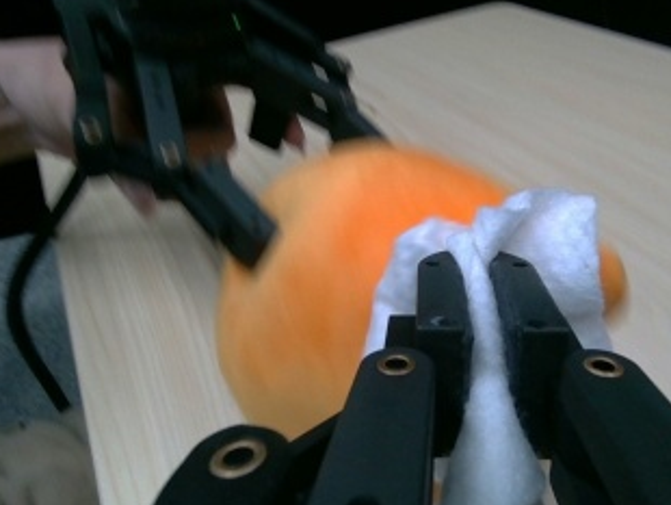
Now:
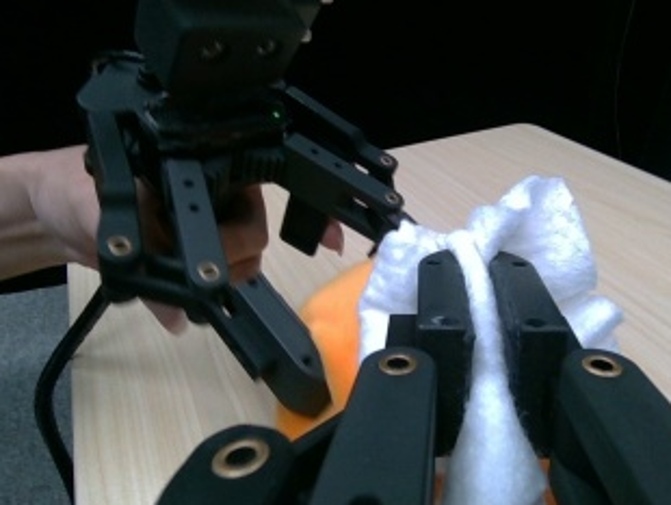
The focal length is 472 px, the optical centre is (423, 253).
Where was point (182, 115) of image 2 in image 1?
moved
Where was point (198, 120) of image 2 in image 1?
moved
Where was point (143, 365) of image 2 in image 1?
[127, 238]
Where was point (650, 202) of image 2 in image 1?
[633, 64]
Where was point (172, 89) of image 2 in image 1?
moved
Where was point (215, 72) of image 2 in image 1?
out of view
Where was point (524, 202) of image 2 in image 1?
moved
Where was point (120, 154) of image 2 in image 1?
moved
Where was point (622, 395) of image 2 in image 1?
on the gripper
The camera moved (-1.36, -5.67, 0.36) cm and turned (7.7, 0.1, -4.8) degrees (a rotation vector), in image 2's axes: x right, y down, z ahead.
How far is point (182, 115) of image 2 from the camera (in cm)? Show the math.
Same point in image 1: it moved, so can't triangulate
Depth by eye ≈ 16.0 cm
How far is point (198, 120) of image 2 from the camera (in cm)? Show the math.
Same point in image 1: it moved, so can't triangulate
Depth by eye ≈ 16.2 cm
